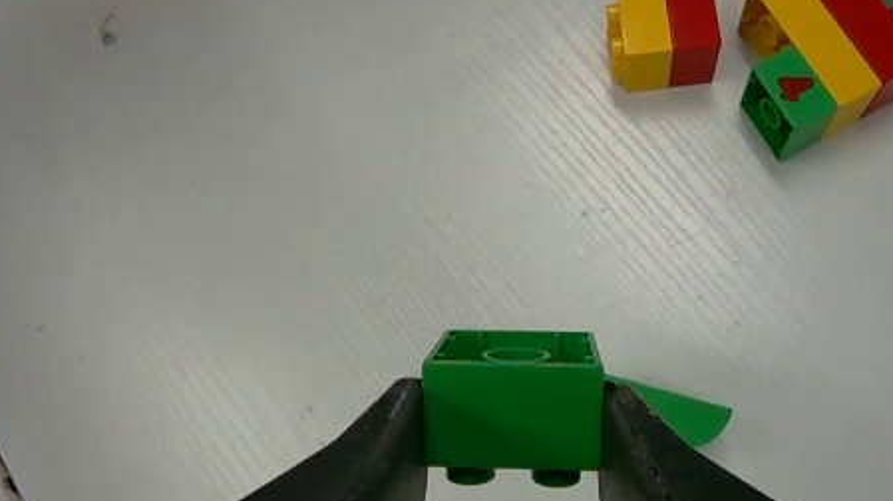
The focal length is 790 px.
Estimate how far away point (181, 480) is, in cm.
32.0
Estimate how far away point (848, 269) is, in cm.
30.8
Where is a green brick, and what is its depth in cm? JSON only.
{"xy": [790, 124], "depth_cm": 29.4}
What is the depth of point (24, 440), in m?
0.332
